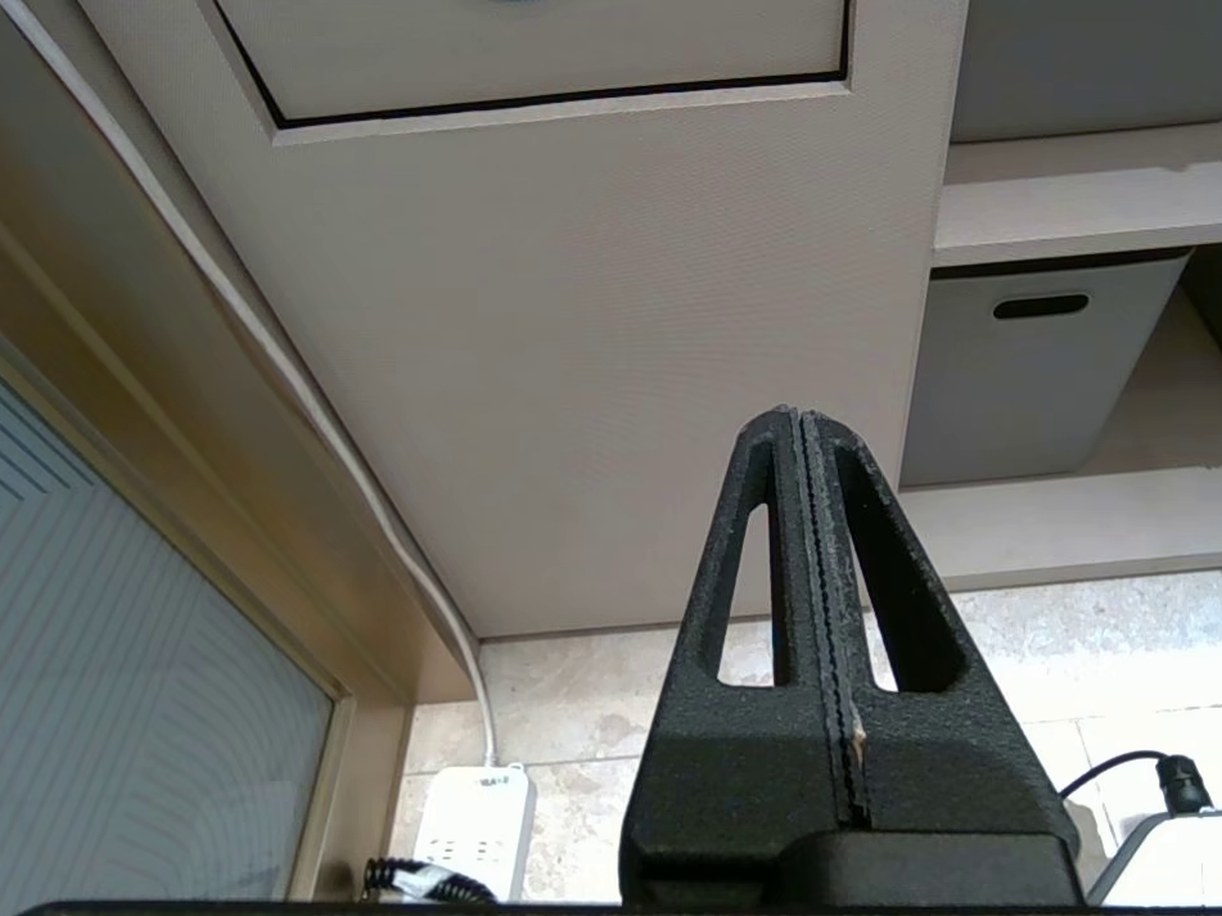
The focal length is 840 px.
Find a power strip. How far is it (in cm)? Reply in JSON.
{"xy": [482, 798], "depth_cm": 70.9}
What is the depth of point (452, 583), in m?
0.744
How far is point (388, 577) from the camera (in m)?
0.645
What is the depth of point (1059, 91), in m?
0.585
